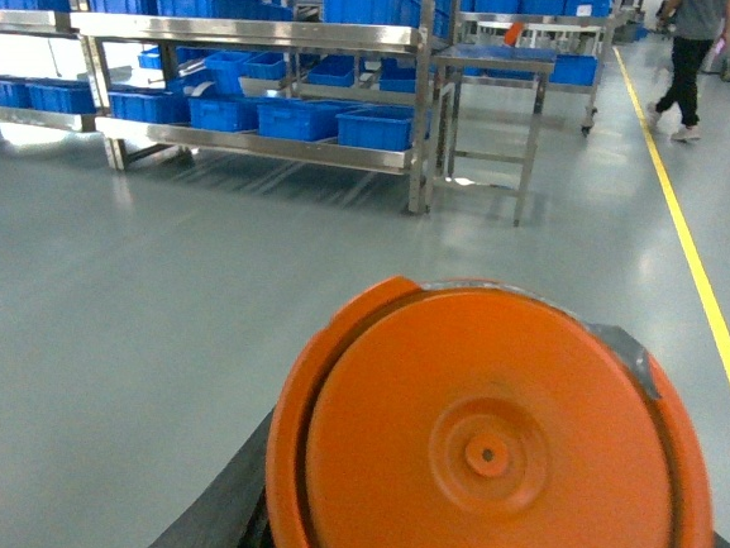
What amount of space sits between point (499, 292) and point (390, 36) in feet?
7.69

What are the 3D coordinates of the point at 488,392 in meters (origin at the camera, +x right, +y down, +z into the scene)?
(0.018, 0.017, 0.074)

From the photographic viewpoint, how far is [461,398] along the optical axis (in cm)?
7.4

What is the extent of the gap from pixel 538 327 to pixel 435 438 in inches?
0.87

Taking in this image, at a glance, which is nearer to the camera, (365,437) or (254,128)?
(365,437)

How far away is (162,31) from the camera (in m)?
2.51

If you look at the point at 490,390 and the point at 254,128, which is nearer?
the point at 490,390

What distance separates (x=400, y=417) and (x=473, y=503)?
1.5cm

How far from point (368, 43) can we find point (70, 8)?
1.81 meters

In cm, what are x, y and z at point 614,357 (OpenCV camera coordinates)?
(3.6, 1.2, 7.4)

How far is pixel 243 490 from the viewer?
77 mm

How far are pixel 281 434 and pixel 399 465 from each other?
0.058ft

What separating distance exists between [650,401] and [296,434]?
51mm

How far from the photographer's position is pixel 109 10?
2592 mm

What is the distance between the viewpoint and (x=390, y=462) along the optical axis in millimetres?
73

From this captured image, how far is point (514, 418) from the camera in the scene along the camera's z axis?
73 millimetres

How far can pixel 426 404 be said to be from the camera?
74 mm

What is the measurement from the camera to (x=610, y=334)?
0.246 feet

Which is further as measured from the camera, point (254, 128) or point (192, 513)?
point (254, 128)

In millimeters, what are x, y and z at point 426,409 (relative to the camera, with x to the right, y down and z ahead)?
(9, 20, 74)

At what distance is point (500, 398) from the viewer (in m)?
0.07
